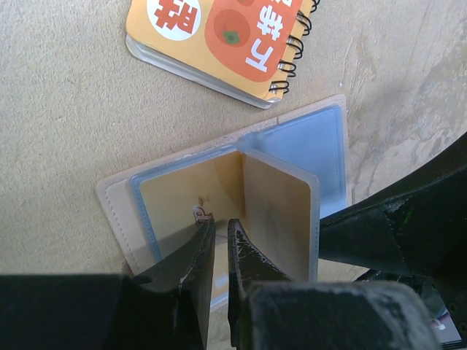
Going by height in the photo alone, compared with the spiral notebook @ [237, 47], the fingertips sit lower.
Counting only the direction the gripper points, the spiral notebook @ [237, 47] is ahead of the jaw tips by 5.1 cm.
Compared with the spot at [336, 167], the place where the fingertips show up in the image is lower.
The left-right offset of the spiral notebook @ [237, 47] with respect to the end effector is 0.9 cm right.
